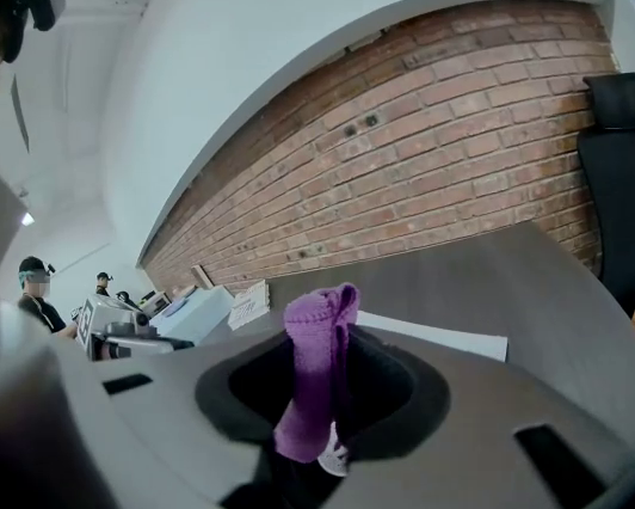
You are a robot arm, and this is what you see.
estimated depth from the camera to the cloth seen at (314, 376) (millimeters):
94
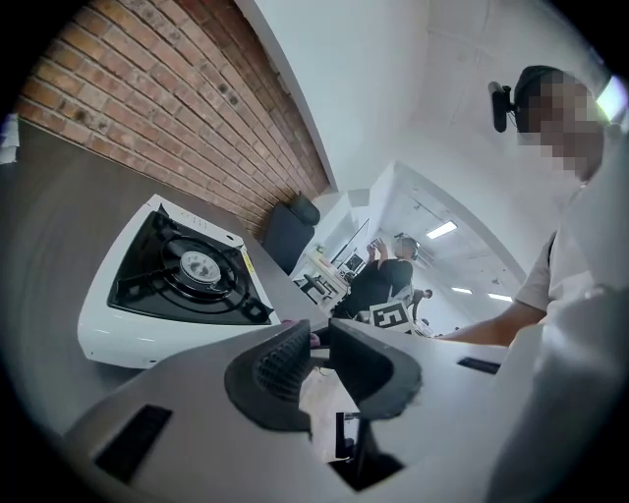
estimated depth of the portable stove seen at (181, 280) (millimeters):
151
